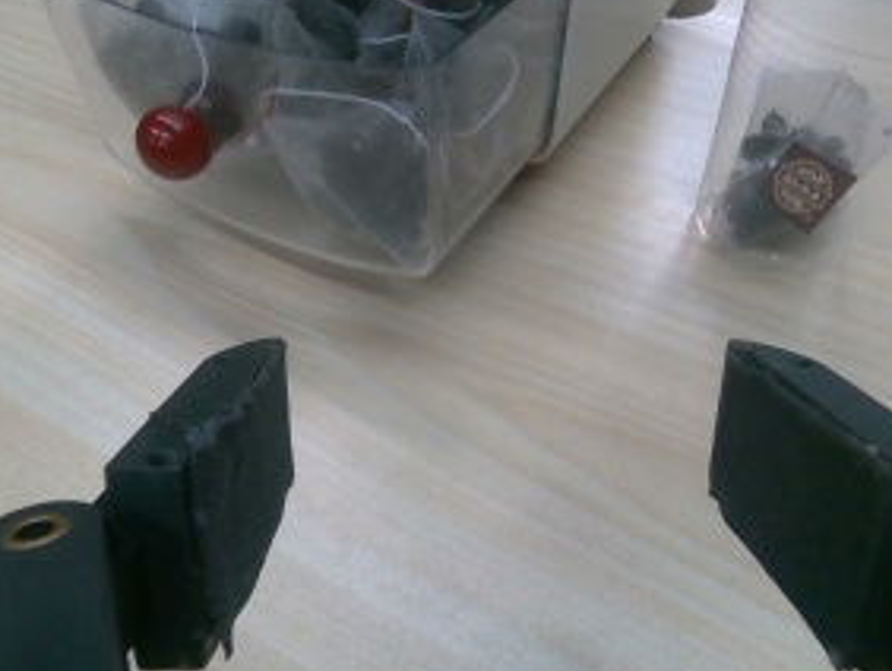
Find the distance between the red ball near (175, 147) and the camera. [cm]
It's about 15.8 centimetres away.

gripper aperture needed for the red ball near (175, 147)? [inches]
Maybe 0.7 inches.

